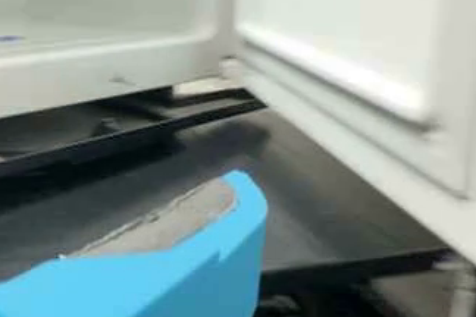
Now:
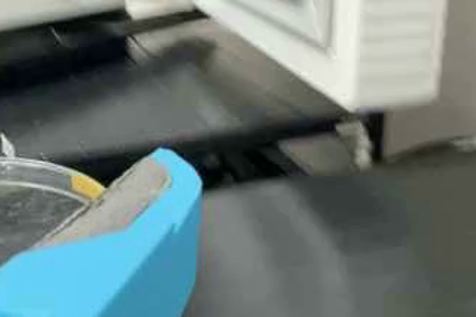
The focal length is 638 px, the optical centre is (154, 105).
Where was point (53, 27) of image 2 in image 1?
[103, 112]
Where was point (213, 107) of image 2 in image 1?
[288, 223]
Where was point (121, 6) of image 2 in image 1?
[169, 85]
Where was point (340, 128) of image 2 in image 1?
[440, 264]
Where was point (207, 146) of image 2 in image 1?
[288, 283]
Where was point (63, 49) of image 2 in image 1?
[114, 137]
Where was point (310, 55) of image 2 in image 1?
[437, 199]
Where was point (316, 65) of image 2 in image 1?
[446, 213]
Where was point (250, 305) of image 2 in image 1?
out of view
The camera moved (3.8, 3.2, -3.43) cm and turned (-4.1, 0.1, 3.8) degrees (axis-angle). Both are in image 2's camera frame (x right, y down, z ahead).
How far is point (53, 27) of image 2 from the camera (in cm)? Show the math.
Same point in image 1: (103, 112)
Lens distortion: small
Without the rotation = (103, 112) rotated by (4.1, -0.1, -3.8) degrees = (101, 70)
Shift in x = 101 - 53 = 48 px
Pixels from centre = 101 - 154 = -53 px
Depth = (focal length * move right - pixels from centre * move ahead) / shift = (638 * 3.8 - (-53) * (-3.43)) / 48 = (2424.4 - 181.79) / 48 = 2242.61 / 48 = 46.7 cm
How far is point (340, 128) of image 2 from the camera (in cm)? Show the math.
Same point in image 1: (440, 264)
Lens distortion: small
Without the rotation = (440, 264) rotated by (4.1, -0.1, -3.8) degrees = (443, 197)
Shift in x = 443 - 340 = 103 px
Pixels from centre = 443 - 154 = 289 px
Depth = (focal length * move right - pixels from centre * move ahead) / shift = (638 * 3.8 - 289 * (-3.43)) / 103 = (2424.4 - (-991.27)) / 103 = 3415.67 / 103 = 33.2 cm
